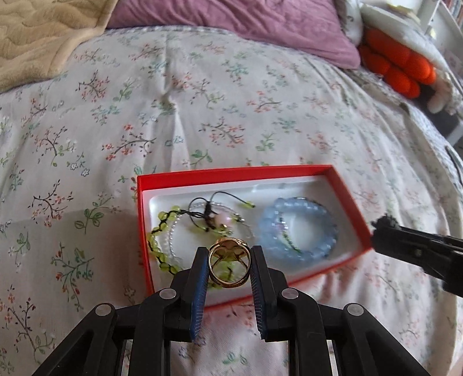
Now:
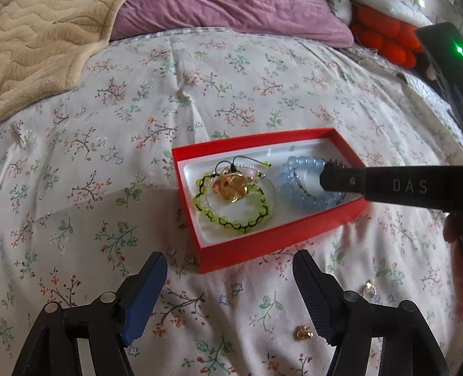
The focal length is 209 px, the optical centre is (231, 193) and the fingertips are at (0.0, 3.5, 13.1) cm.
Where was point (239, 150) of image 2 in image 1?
[219, 184]
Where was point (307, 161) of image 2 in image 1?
[296, 205]
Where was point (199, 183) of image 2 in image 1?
[162, 217]
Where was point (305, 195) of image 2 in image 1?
[289, 248]
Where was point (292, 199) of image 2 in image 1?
[273, 251]
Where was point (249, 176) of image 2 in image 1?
[223, 223]
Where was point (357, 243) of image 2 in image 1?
[339, 295]
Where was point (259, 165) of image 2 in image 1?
[240, 204]
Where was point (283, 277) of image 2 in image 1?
[251, 332]
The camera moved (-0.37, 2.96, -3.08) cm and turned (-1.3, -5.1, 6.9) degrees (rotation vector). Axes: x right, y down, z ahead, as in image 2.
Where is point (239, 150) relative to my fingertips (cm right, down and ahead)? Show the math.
Match in image 1: (219, 184)
Lens distortion: small
Without the rotation = (219, 184) rotated by (1.3, 5.1, -6.9) degrees = (236, 180)
Disparity in y = 180 − 150 = 30 px
Pixels from centre = 180 − 193 = -13 px
Depth = (focal length × move down − pixels from centre × move ahead) ÷ disparity = (209 × 2.96 − (-13) × (-3.08)) ÷ 30 = (618.64 − 40.04) ÷ 30 = 578.6 ÷ 30 = 19.3 cm
Right of the camera = (x − centre x) × depth ÷ focal length = (239 − 231) × 19.3 ÷ 209 = 0.7 cm
Down from the camera = (y − centre y) × depth ÷ focal length = (150 − 193) × 19.3 ÷ 209 = -4.0 cm
From the fingertips = (right, down, depth) − fingertips = (0.7, -4.0, 19.3) − (0.0, 3.5, 13.1) = (0.7, -7.5, 6.2) cm
Between the fingers? no
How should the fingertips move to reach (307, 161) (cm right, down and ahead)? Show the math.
Match in image 1: (296, 205)
Lens distortion: small
Without the rotation = (296, 205) rotated by (1.3, 5.1, -6.9) degrees = (318, 191)
Disparity in y = 191 − 161 = 30 px
Pixels from centre = 191 − 193 = -2 px
Depth = (focal length × move down − pixels from centre × move ahead) ÷ disparity = (209 × 2.96 − (-2) × (-3.08)) ÷ 30 = (618.64 − 6.16) ÷ 30 = 612.48 ÷ 30 = 20.4 cm
Right of the camera ≈ 7.8 cm
Down from the camera ≈ -3.3 cm
From the fingertips = (right, down, depth) − fingertips = (7.8, -3.3, 20.4) − (0.0, 3.5, 13.1) = (7.8, -6.8, 7.3) cm
Between the fingers? no
